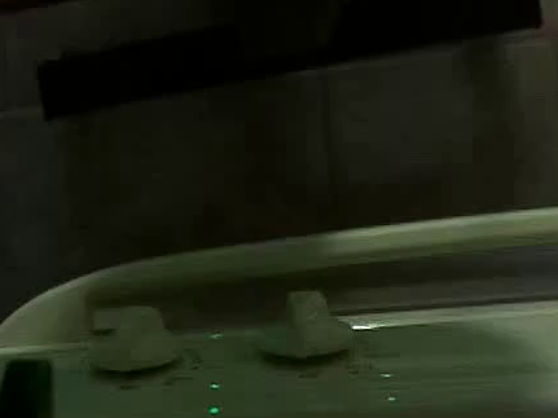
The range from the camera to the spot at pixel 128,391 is 0.512 meters.
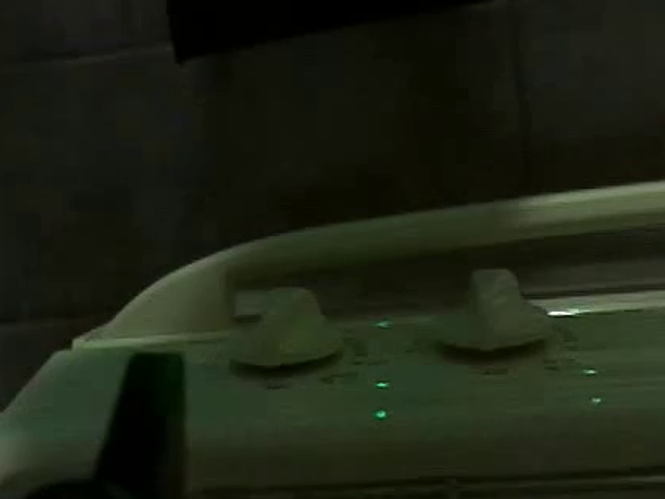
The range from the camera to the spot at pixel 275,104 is 1.793 meters.
